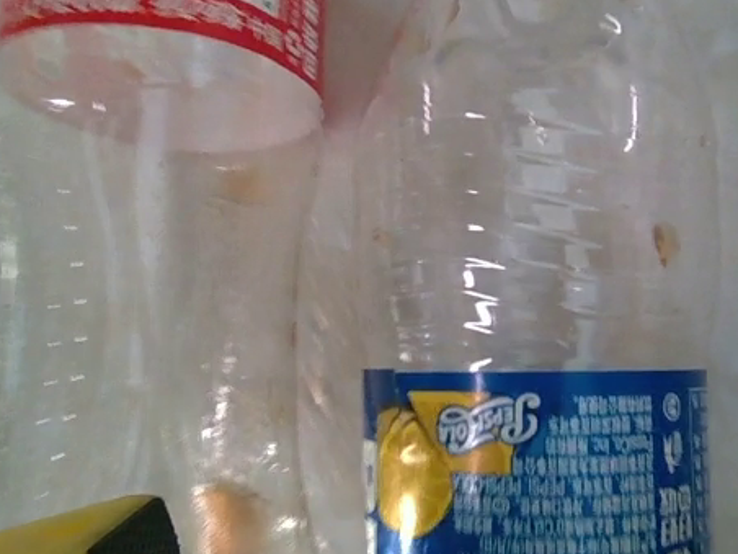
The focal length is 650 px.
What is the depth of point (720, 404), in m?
0.136
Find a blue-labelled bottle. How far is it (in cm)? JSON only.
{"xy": [541, 249], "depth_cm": 14.5}
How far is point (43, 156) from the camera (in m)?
0.174
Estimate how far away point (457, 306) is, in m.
0.143
